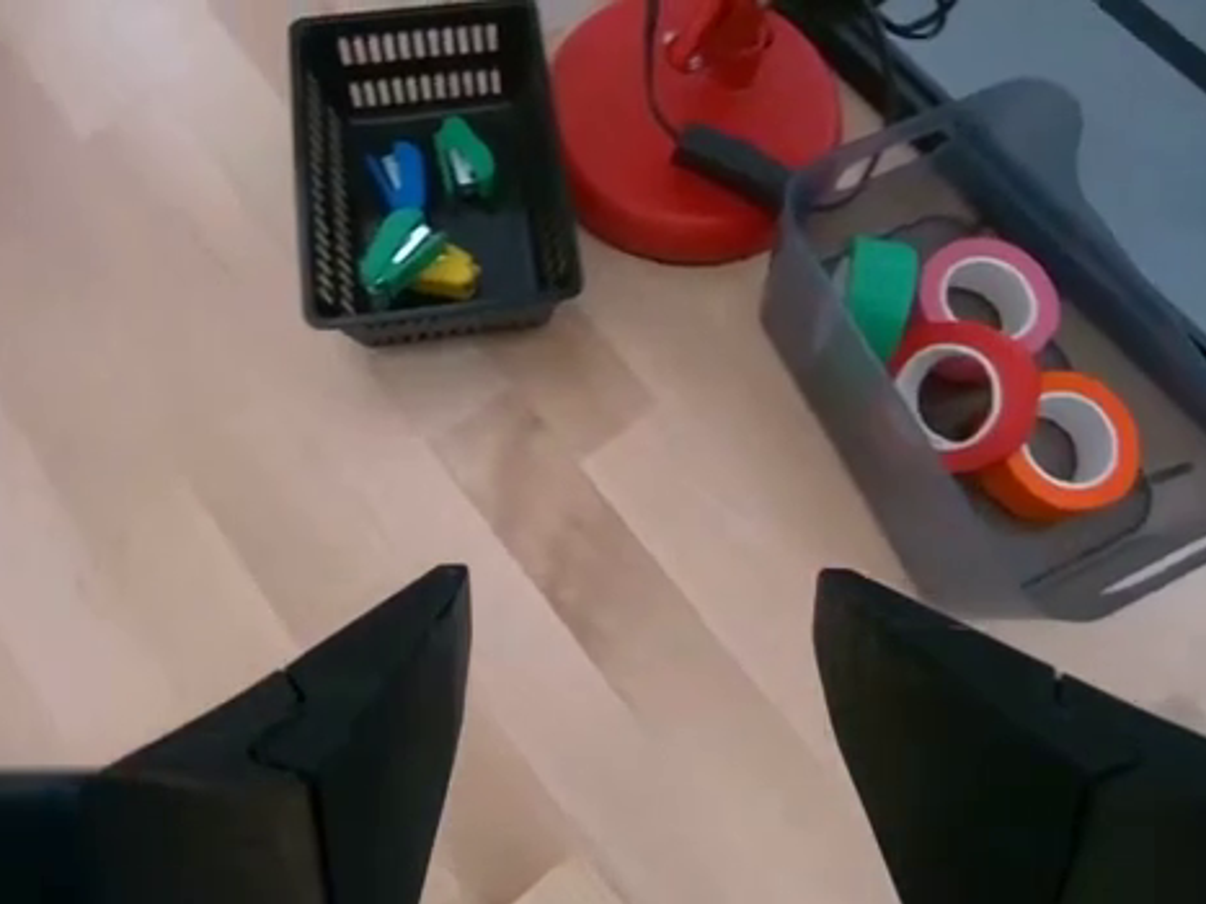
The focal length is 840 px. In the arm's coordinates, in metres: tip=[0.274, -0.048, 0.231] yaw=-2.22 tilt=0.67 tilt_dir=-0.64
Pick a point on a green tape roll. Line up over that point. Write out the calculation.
Green tape roll: pixel (881, 259)
Spot straight below the gripper: (599, 691)
Error right in the picture ≈ 0.113 m
Error up in the picture ≈ 0.166 m
Picture right, in the arm's axes = (cos(yaw), sin(yaw)) = (cos(-2.22), sin(-2.22)) = (-0.605, -0.797)
Picture up, in the arm's axes = (-sin(yaw), cos(yaw)) = (0.797, -0.605)
Move = error right × picture right + error up × picture up = 0.113 × (-0.605, -0.797) + 0.166 × (0.797, -0.605) = (0.064, -0.190) m
Goal = tip + move = (0.274, -0.048) + (0.064, -0.190) = (0.338, -0.238) m
Length of the move = √(0.064² + (-0.190)²) = 0.200 m
Already lined up (within 0.02 m)? 0.200 ≥ 0.02, so no
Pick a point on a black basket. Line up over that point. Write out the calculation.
Black basket: pixel (396, 68)
Spot straight below the gripper: (599, 691)
Error right in the picture ≈ -0.098 m
Error up in the picture ≈ 0.286 m
Picture right, in the arm's axes = (cos(yaw), sin(yaw)) = (cos(-2.22), sin(-2.22)) = (-0.605, -0.797)
Picture up, in the arm's axes = (-sin(yaw), cos(yaw)) = (0.797, -0.605)
Move = error right × picture right + error up × picture up = -0.098 × (-0.605, -0.797) + 0.286 × (0.797, -0.605) = (0.287, -0.095) m
Goal = tip + move = (0.274, -0.048) + (0.287, -0.095) = (0.561, -0.143) m
Length of the move = √(0.287² + (-0.095)²) = 0.302 m
Already lined up (within 0.02 m)? 0.302 ≥ 0.02, so no
